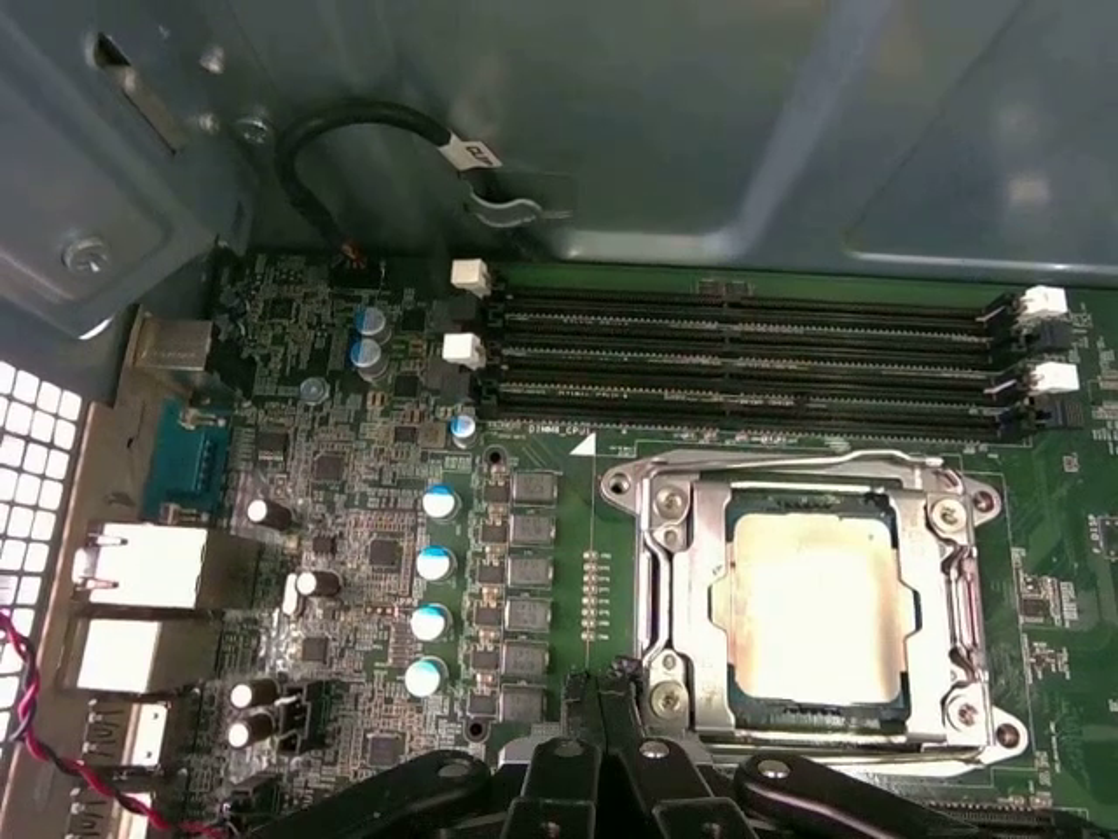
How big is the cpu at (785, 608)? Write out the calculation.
Actual size ≈ 4.9 cm
Opposite edges: (711, 608), (912, 608)
Size in pixels = 912 - 711 = 201 px
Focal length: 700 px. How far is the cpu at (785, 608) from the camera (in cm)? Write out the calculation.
Distance from the camera = focal length · actual size / size in pixels = 700 · 4.9 / 201 = 17.1 cm
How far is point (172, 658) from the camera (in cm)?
14.9
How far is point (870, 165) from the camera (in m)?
0.152
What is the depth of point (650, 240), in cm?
19.2
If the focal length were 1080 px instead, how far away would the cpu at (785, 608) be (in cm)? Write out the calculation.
Distance from the camera = focal length · actual size / size in pixels = 1080 · 4.9 / 201 = 26.3 cm
